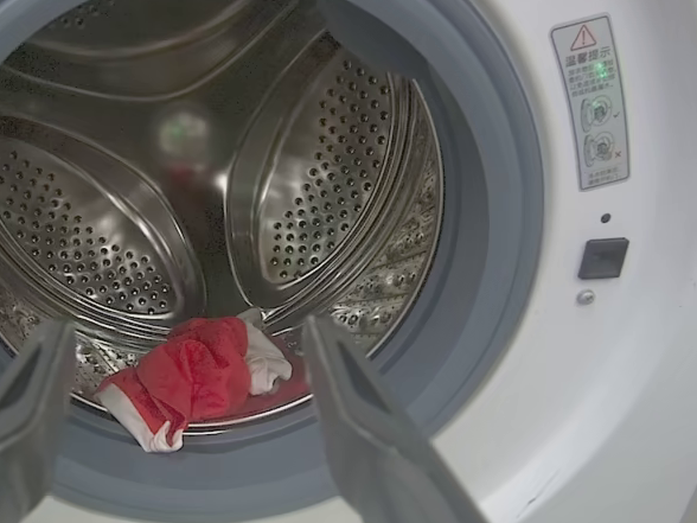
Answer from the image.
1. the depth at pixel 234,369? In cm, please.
Somewhere near 45.3 centimeters.
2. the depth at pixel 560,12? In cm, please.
Around 28.9 centimeters.
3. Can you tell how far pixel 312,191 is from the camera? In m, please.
The camera is 0.714 meters from pixel 312,191.
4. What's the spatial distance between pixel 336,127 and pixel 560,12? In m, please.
It's about 0.423 meters.
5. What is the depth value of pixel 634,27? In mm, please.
Somewhere near 300 millimeters.
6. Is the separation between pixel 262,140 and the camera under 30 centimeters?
No.
